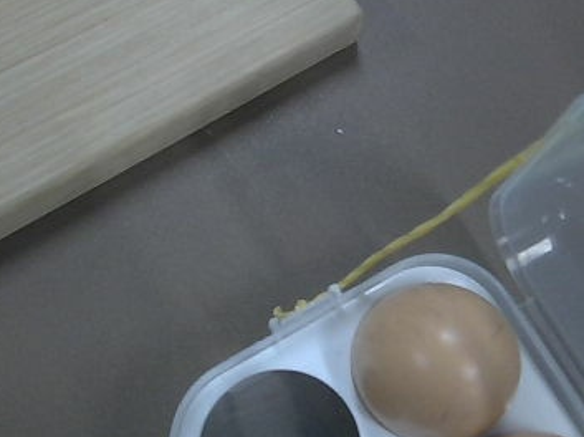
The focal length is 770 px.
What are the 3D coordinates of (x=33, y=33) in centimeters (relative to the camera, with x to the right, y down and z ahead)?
(-8.1, -5.8, 24.4)

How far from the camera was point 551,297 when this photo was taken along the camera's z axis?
0.205m

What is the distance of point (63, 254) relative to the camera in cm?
24.1

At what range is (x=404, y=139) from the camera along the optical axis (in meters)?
0.262

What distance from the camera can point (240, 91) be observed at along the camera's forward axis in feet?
0.821

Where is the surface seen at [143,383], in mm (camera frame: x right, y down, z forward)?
(-45, 49, 231)

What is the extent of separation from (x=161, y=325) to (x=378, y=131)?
97 mm

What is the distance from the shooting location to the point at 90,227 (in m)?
0.244

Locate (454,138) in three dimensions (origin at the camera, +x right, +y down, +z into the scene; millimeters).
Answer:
(55, -27, 263)

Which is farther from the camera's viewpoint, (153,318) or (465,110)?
(465,110)

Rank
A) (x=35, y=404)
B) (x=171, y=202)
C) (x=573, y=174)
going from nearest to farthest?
(x=573, y=174)
(x=35, y=404)
(x=171, y=202)

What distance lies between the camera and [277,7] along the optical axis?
0.254 meters

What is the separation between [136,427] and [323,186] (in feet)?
0.314

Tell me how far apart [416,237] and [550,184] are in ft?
0.214

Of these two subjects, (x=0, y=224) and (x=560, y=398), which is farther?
(x=0, y=224)

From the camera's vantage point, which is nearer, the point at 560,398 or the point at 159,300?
the point at 560,398

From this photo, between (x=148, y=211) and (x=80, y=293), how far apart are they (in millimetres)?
33

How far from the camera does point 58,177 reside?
23.1 centimetres

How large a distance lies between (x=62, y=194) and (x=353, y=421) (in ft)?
0.365

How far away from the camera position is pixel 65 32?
245 mm

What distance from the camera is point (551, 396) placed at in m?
0.207

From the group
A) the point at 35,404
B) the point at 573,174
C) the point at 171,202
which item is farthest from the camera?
the point at 171,202

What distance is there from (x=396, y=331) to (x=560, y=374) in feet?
0.166
